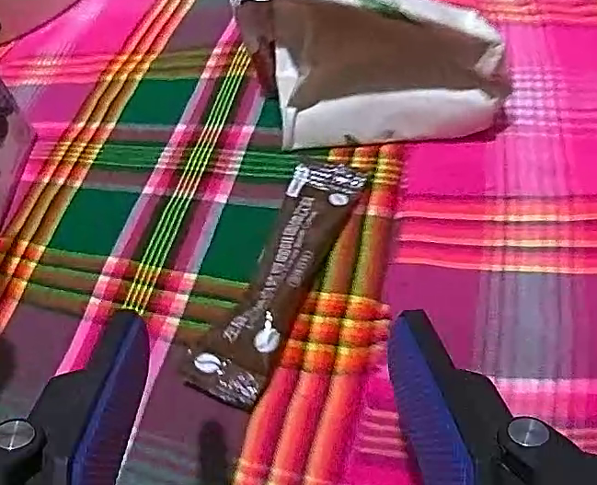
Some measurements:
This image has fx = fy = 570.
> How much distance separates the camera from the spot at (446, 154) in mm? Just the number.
204
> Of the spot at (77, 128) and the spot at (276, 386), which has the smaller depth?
spot at (276, 386)
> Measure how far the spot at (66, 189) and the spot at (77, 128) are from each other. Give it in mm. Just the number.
43
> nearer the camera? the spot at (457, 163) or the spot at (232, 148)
spot at (457, 163)
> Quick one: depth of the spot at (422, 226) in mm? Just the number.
188
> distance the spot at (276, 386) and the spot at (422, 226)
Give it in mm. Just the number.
71
